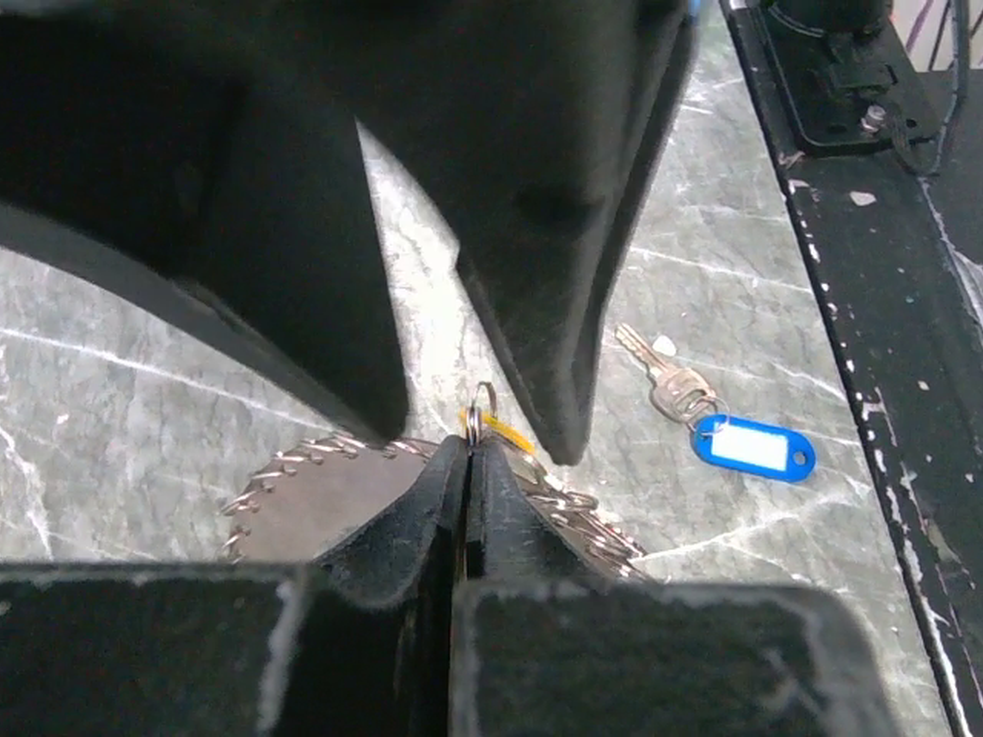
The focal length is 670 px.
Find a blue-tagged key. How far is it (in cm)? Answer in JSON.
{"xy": [759, 449], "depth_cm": 27.0}
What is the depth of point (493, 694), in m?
0.031
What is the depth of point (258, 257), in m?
0.098
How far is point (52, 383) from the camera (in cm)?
30.7
